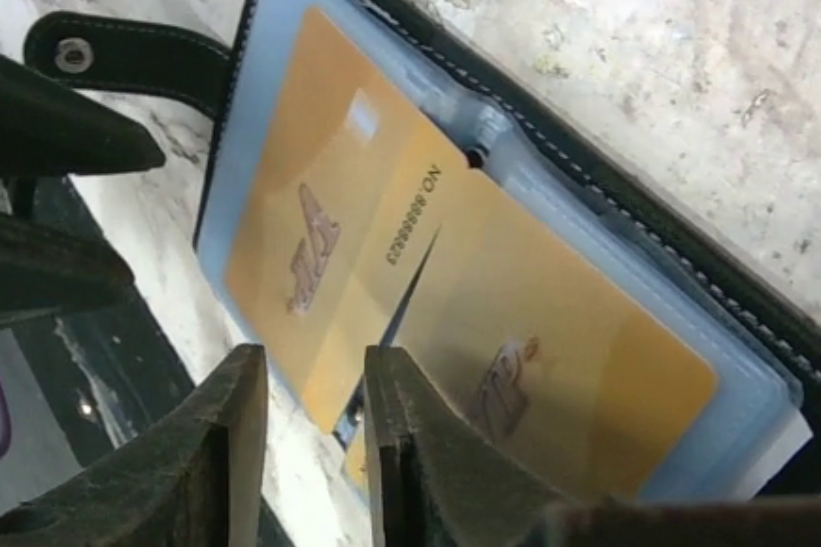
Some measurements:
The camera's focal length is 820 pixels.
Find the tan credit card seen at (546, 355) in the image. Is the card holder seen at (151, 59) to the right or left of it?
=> left
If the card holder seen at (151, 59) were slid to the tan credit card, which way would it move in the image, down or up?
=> down
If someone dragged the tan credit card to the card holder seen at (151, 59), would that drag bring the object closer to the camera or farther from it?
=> farther
